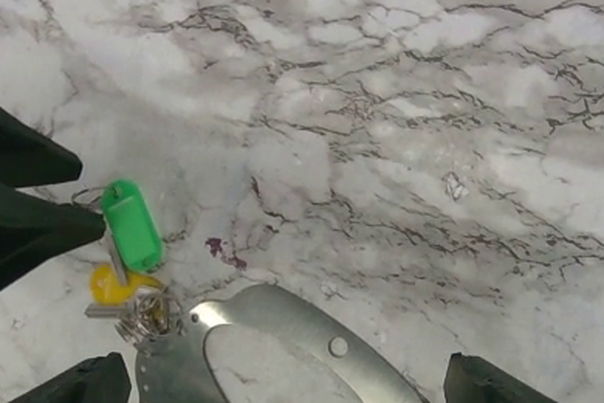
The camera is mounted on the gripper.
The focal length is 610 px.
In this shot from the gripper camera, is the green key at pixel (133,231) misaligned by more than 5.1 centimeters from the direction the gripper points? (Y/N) Y
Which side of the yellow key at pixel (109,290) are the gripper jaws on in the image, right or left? right
